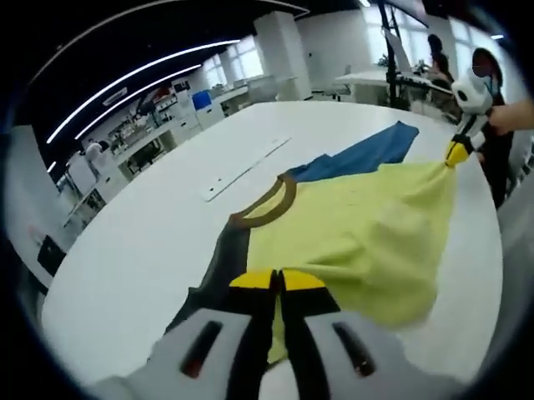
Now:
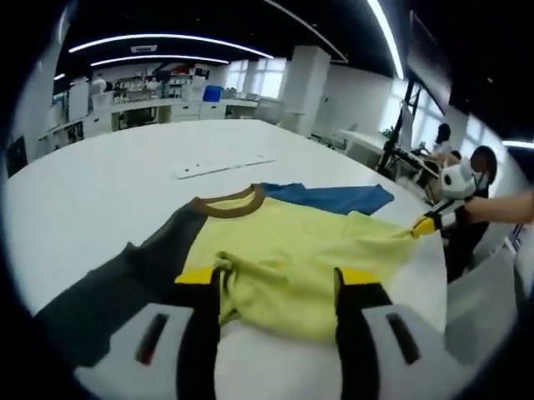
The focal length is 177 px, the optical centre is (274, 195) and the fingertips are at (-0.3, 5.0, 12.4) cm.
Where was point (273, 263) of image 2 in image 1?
[334, 253]
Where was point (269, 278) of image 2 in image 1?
[338, 272]
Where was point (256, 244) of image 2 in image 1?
[307, 239]
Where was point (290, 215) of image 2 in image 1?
[327, 193]
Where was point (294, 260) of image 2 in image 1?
[353, 240]
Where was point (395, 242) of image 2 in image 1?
[436, 182]
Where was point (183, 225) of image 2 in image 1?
[231, 247]
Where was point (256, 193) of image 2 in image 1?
[287, 184]
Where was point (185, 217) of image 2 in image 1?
[230, 239]
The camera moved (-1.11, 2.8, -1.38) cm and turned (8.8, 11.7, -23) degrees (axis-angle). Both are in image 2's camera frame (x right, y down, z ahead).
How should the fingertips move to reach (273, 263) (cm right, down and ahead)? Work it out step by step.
Same point in image 1: (334, 253)
Lens distortion: small
Without the rotation = (334, 253) rotated by (-8.8, -11.7, 23) degrees = (266, 295)
Shift in y = 295 - 263 = 32 px
Pixels from centre = 295 - 195 = 100 px
Depth = (focal length * move down - pixels from centre * move ahead) / shift = (177 * 2.8 - 100 * (-1.38)) / 32 = (495.6 - (-138)) / 32 = 633.6 / 32 = 19.8 cm
Right of the camera ≈ -0.2 cm
Down from the camera ≈ 8.1 cm
From the fingertips = (right, down, depth) - fingertips = (-0.2, 8.1, 19.8) - (-0.3, 5.0, 12.4) = (0.1, 3.1, 7.4) cm
Would the fingertips close on that exact spot? no
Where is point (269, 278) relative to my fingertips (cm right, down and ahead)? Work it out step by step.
Same point in image 1: (338, 272)
Lens distortion: too large to triangulate
Depth by eye ≈ 16.8 cm
Right of the camera ≈ -0.5 cm
Down from the camera ≈ 8.6 cm
From the fingertips = (right, down, depth) - fingertips = (-0.5, 8.6, 16.8) - (-0.3, 5.0, 12.4) = (-0.2, 3.6, 4.4) cm
Would the fingertips close on that exact spot? no
